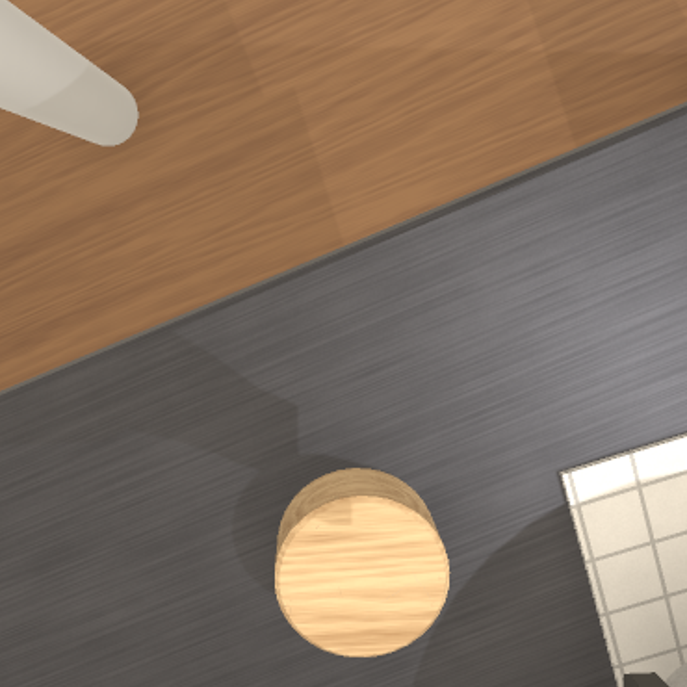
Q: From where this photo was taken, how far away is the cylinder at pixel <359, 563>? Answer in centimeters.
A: 19.7 centimeters
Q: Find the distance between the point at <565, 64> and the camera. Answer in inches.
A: 40.5 inches
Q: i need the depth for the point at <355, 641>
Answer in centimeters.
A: 20.1 centimeters
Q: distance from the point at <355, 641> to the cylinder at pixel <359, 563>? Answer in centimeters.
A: 2.4 centimeters
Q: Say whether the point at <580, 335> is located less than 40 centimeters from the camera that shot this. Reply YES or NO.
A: YES
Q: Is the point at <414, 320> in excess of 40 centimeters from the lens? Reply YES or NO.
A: NO
